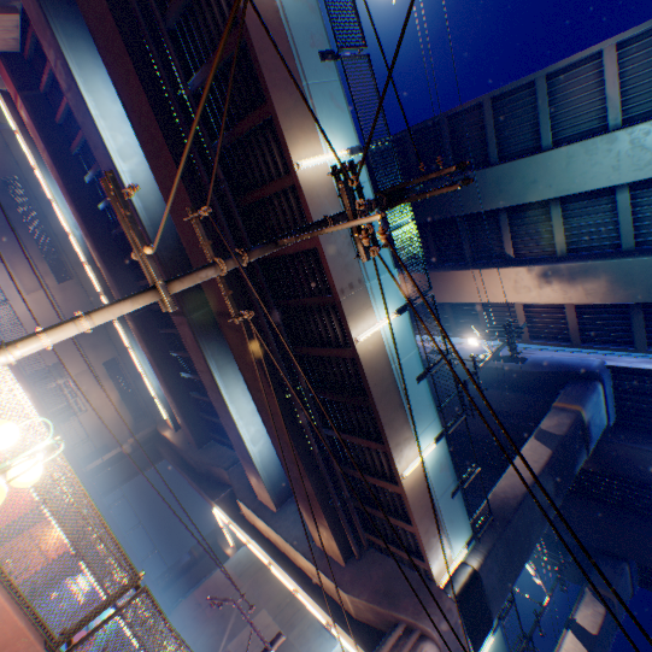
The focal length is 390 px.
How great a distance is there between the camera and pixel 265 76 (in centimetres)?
927

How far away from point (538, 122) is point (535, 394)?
1544 cm

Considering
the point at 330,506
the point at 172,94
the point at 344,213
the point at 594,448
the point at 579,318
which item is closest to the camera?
the point at 344,213

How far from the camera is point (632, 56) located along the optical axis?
15.6 m

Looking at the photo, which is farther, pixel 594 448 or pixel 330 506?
pixel 594 448

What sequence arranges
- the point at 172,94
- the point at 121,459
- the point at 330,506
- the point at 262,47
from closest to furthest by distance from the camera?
the point at 262,47 → the point at 172,94 → the point at 330,506 → the point at 121,459

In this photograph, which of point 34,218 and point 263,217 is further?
point 34,218

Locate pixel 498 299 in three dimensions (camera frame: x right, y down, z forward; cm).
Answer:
(1002, -156, 2273)

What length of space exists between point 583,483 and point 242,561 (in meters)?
26.3

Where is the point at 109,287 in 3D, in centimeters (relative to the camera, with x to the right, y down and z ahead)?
(-1695, -301, 2966)

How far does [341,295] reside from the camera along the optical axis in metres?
11.0

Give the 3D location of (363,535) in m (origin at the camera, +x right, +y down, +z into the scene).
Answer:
(1.52, 8.73, 16.19)

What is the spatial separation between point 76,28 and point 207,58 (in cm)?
781

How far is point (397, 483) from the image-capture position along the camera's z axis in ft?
44.1

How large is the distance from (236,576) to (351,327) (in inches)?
1106

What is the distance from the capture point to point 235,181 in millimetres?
12199

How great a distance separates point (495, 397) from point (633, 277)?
11.4m

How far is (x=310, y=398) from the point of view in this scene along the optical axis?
562 inches

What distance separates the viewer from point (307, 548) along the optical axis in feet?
57.0

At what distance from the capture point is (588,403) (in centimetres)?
2127

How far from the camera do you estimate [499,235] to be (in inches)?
886

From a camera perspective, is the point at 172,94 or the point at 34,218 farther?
the point at 34,218

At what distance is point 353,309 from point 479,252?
15.9m
